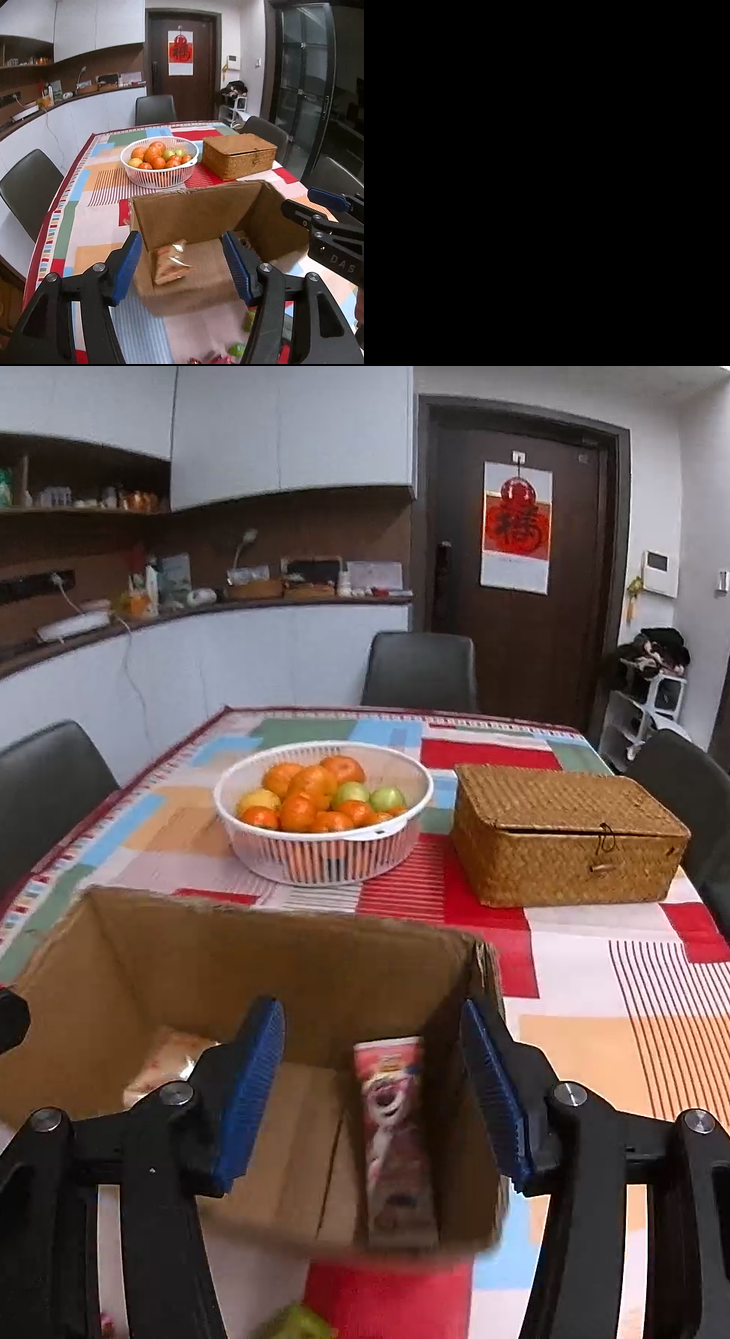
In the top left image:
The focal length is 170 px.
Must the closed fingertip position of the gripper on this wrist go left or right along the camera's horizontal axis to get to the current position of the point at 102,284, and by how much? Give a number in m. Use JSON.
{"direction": "left", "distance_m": 0.040}

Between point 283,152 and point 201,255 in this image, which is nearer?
point 201,255

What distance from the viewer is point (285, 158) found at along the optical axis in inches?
63.75

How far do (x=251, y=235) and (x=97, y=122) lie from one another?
1895 mm

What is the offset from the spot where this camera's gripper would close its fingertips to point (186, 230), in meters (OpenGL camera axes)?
(0.008, -0.048, -0.177)

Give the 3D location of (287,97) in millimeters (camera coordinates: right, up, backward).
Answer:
(1086, 890, -1397)

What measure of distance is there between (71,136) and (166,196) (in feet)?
6.020

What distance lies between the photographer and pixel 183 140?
636 mm

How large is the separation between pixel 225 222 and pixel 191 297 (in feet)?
0.608

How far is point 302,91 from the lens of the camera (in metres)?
1.153

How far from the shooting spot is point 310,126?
1.182 meters

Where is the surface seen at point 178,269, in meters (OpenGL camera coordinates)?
(-0.006, -0.143, -0.257)

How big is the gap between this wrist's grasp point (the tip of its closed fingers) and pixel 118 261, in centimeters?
5.7

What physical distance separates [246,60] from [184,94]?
3.273ft

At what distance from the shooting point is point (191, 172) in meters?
0.548

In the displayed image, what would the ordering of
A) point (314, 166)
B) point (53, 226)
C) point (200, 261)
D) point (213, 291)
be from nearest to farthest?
point (213, 291), point (200, 261), point (53, 226), point (314, 166)

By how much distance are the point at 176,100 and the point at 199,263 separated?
7.558 ft

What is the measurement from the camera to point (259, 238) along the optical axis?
0.310 m

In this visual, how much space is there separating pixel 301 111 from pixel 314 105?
178 mm

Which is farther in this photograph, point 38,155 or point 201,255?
point 38,155

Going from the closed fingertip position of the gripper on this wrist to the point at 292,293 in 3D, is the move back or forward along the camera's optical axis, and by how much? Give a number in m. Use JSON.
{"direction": "back", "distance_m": 0.070}

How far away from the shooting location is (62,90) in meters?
1.526

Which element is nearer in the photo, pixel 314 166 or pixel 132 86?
pixel 314 166

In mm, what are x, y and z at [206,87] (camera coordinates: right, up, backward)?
(345, 1357, -2171)

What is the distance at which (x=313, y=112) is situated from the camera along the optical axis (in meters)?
1.101

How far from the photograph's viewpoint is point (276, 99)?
153.4cm

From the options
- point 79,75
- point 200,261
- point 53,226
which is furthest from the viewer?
point 79,75
